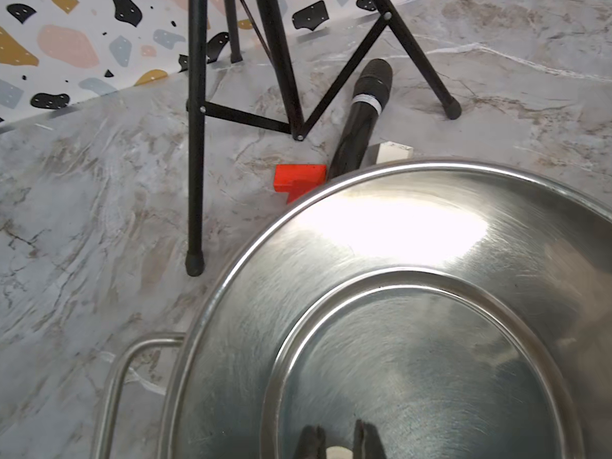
The surface at (446, 441): how much farther than the surface at (534, 224)?
72 millimeters.
